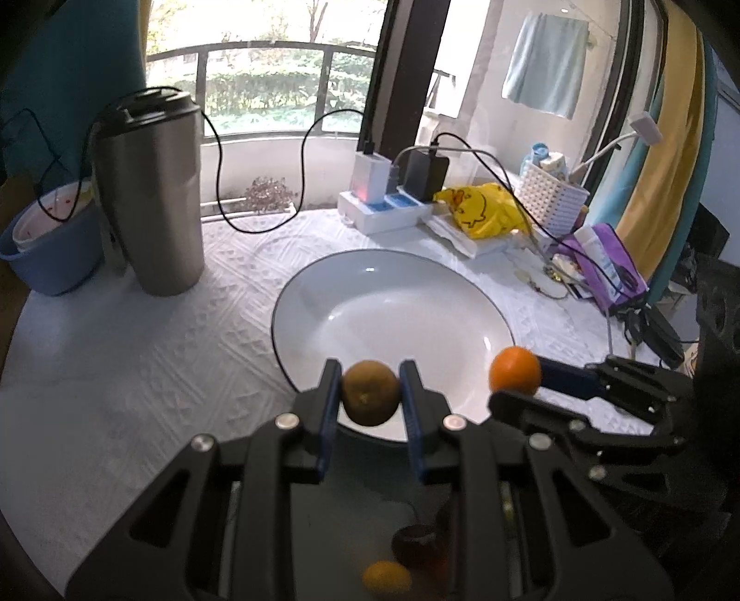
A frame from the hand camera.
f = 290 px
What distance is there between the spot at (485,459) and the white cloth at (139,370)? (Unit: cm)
Around 22cm.
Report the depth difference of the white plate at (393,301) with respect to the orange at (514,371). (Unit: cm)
Around 11cm.
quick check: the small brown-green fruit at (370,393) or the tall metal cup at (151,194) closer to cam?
The small brown-green fruit.
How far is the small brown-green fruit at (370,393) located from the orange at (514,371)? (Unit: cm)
Around 8cm.
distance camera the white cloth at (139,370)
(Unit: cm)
Around 15cm.
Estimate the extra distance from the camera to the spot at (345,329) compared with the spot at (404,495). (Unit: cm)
Around 8cm.
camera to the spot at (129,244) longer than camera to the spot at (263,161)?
No.
